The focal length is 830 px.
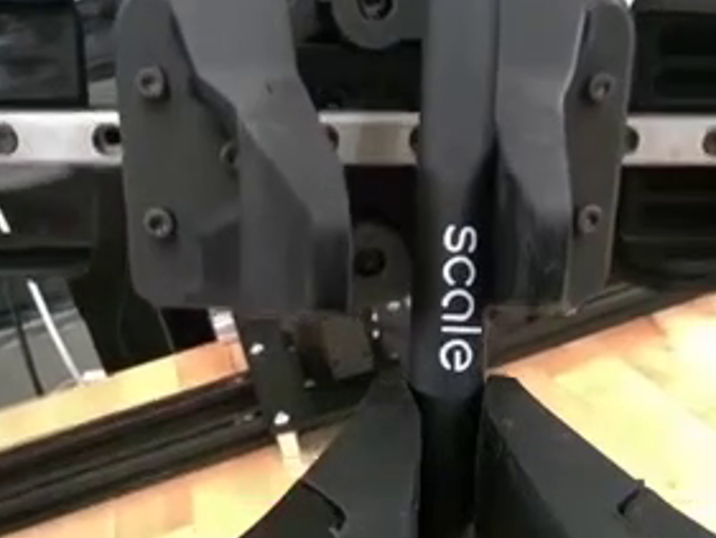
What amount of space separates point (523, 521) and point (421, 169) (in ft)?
0.157

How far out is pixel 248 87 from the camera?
130mm

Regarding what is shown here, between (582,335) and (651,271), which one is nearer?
(651,271)

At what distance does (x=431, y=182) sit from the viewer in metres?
0.103

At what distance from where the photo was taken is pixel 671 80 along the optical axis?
17.0cm

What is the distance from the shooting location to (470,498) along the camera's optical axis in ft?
0.305

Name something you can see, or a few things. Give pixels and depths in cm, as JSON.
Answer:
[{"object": "black pen", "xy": [454, 189], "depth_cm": 10.3}]

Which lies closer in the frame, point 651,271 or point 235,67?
point 235,67

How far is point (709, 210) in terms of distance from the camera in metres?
0.179

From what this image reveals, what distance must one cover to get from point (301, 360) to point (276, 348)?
0.030 m

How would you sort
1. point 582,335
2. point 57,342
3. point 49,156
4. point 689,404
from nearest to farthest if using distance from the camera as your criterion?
point 49,156 < point 689,404 < point 582,335 < point 57,342

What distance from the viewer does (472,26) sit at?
0.102 meters

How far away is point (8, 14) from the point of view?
0.156 meters

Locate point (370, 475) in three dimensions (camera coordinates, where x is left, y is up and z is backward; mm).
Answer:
(-1, -19, -75)

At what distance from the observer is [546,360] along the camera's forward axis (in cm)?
54.7

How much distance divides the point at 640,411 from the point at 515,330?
0.107 metres

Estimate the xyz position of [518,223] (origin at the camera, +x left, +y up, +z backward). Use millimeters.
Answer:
(-19, 5, -97)
